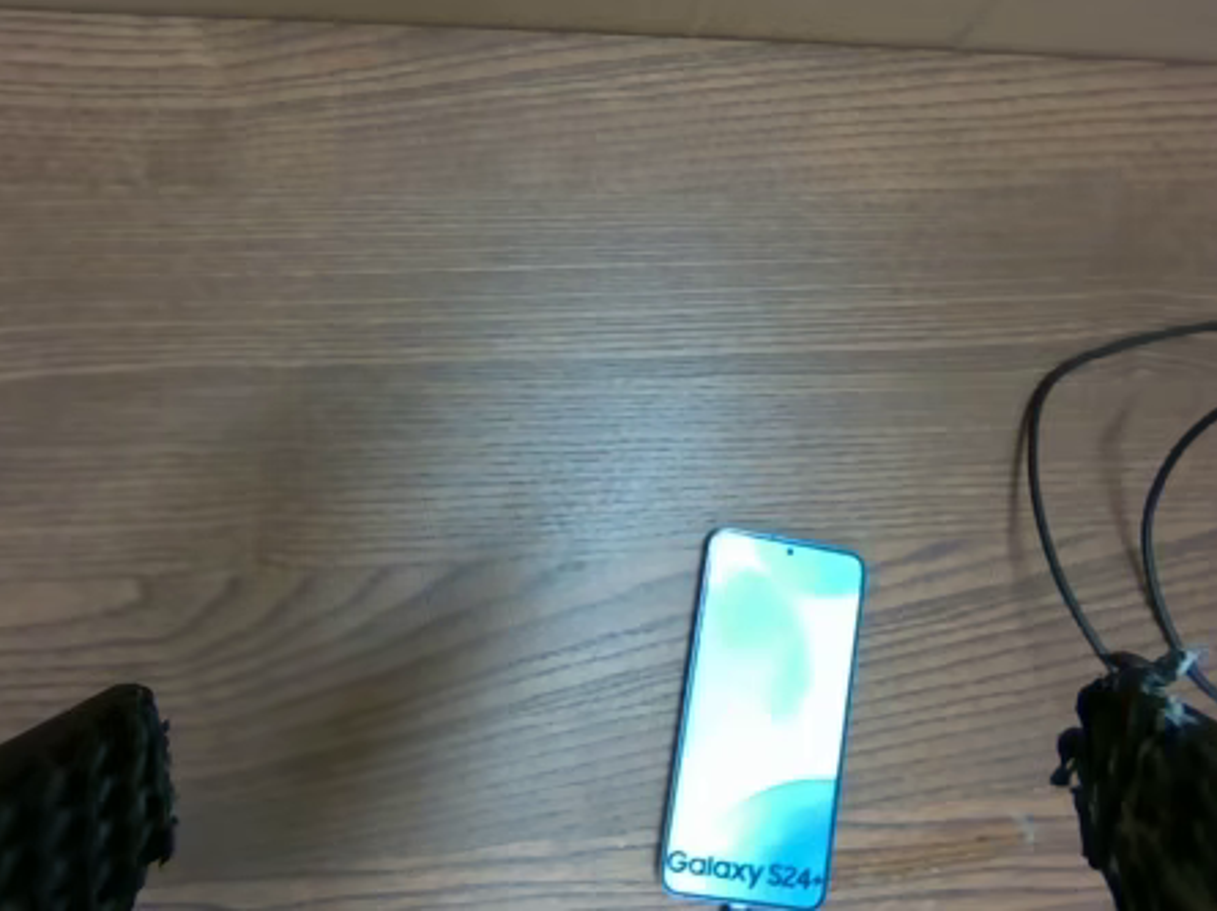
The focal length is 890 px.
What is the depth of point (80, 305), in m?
0.38
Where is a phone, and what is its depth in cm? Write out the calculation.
Position in the image: (750, 819)
Edges: (684, 710), (844, 730)
Size in pixels = sqrt((844 - 684)^2 + (730 - 710)^2) = 161 px
True size ≈ 7.4 cm
Distance from the camera = focal length * true size / size in pixels = 890 * 7.4 / 161 = 40.9 cm
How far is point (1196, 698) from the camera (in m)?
0.43
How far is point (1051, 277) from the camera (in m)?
0.46
